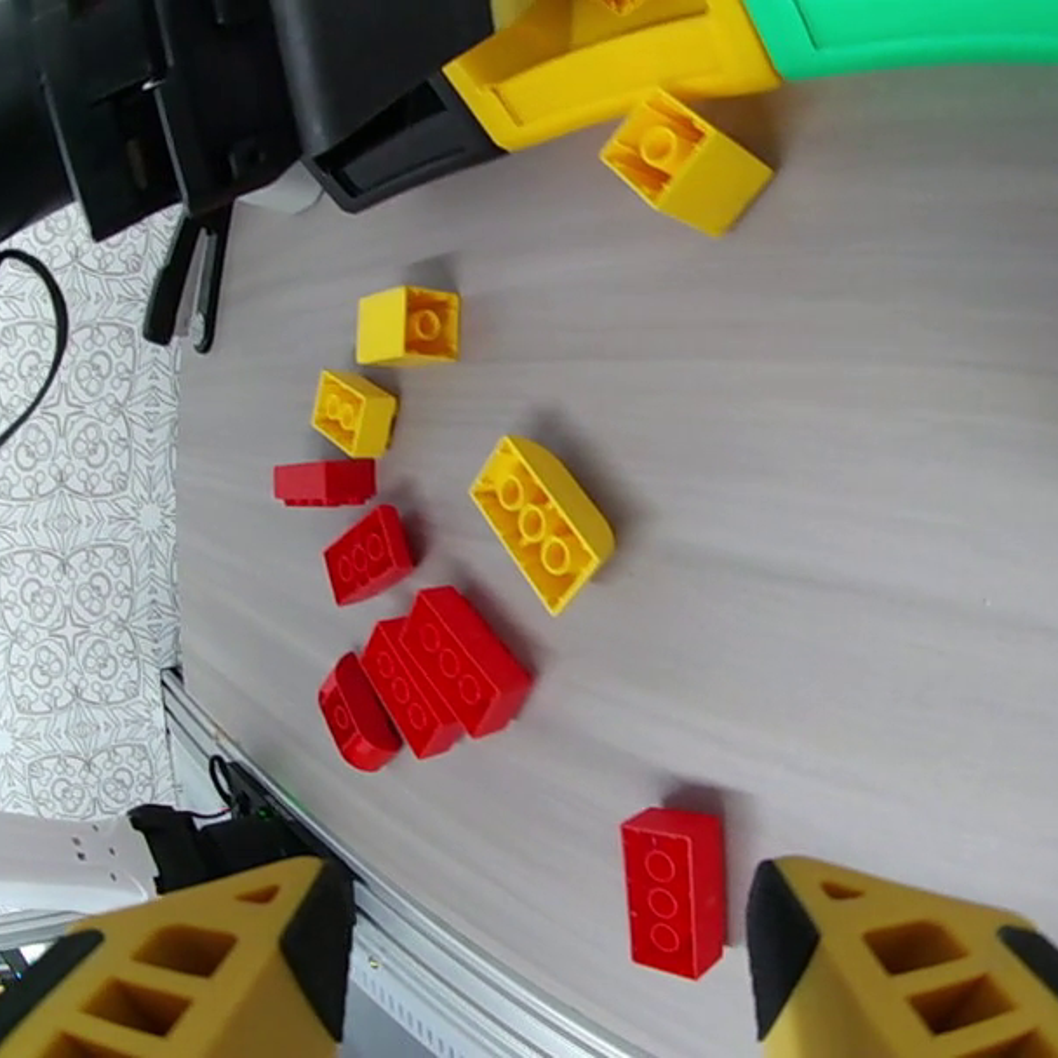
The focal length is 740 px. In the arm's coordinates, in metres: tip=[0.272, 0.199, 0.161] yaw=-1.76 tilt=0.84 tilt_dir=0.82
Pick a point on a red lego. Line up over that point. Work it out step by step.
Red lego: pixel (674, 888)
Where the gripper would land: (918, 669)
Gap right in the image ≈ -0.072 m
Gap up in the image ≈ -0.088 m
Image right, in the arm's axes = (cos(yaw), sin(yaw)) = (cos(-1.76), sin(-1.76)) = (-0.188, -0.982)
Image up, in the arm's axes = (-sin(yaw), cos(yaw)) = (0.982, -0.188)
Move = gap right * image right + gap up * image up = -0.072 * (-0.188, -0.982) + (-0.088) * (0.982, -0.188) = (-0.073, 0.087) m
Goal = tip + move = (0.272, 0.199) + (-0.073, 0.087) = (0.199, 0.286) m
Distance to move = sqrt((-0.073)^2 + 0.087^2) = 0.114 m
Already lined up (within 0.02 m)? 0.114 >= 0.02, so no
